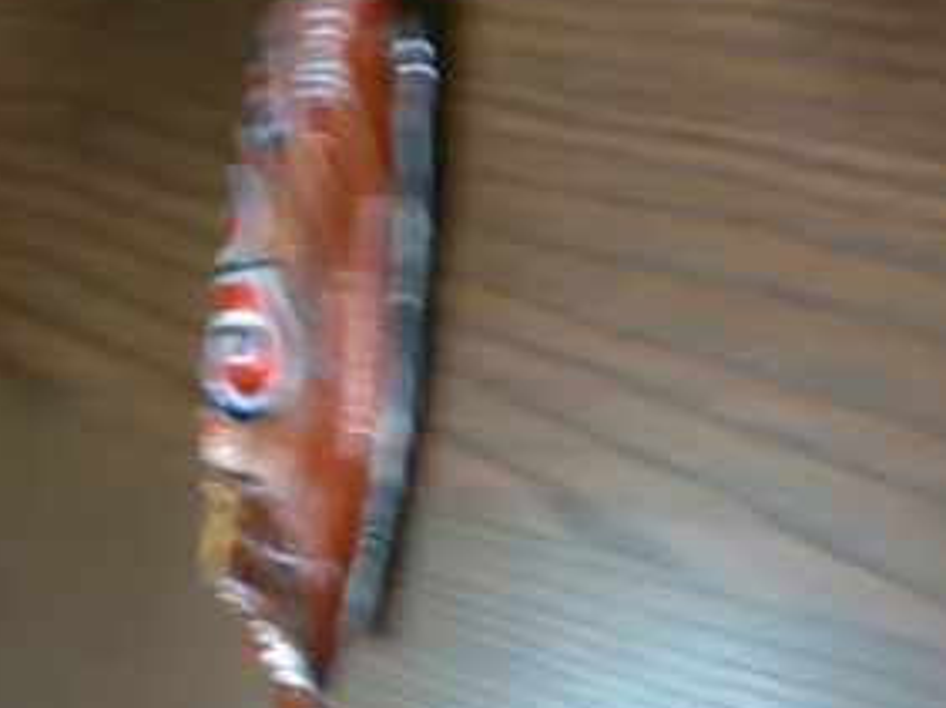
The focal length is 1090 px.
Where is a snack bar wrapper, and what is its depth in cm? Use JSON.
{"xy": [327, 260], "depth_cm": 23.3}
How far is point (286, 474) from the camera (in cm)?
24.4
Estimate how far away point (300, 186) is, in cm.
22.7
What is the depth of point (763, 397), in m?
0.222
